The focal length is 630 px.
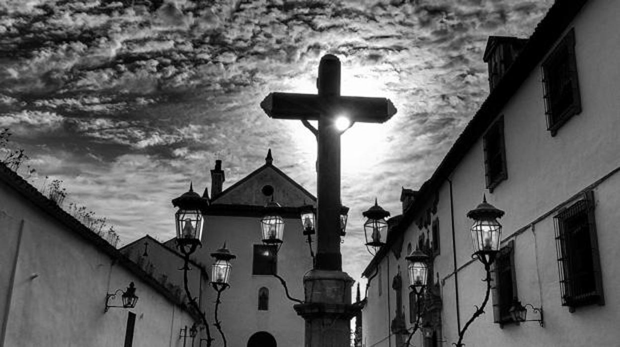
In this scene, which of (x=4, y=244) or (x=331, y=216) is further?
(x=4, y=244)

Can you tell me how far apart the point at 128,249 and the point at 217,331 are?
560cm

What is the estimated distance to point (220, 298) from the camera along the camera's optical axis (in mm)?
29672

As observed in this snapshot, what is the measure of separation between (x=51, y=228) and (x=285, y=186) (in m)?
22.1

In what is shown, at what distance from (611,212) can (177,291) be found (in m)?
16.9

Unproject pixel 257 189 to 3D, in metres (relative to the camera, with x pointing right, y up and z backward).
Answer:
(-2.76, -0.82, -32.62)

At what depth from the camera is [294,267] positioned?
31.3 meters

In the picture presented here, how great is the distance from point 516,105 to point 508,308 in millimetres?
4194

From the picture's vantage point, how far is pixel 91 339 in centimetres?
1346

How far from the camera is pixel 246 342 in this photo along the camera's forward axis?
29.9 meters

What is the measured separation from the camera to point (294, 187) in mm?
33000

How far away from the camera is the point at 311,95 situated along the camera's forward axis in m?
6.22

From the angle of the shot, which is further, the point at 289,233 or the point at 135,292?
the point at 289,233

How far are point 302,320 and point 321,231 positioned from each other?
2533 cm

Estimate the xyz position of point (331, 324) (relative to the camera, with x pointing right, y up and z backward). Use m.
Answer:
(0.18, -1.28, -5.29)

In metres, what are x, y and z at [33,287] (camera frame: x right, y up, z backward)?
(-4.60, -1.89, -10.39)

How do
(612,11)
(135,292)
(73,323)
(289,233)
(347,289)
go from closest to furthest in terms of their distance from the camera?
(347,289) → (612,11) → (73,323) → (135,292) → (289,233)

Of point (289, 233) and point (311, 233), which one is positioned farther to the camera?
point (289, 233)

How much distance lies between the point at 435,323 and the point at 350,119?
14135 millimetres

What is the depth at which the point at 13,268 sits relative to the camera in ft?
31.8

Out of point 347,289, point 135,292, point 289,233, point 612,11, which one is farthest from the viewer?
point 289,233

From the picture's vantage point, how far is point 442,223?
18.8m

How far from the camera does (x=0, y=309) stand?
9375mm
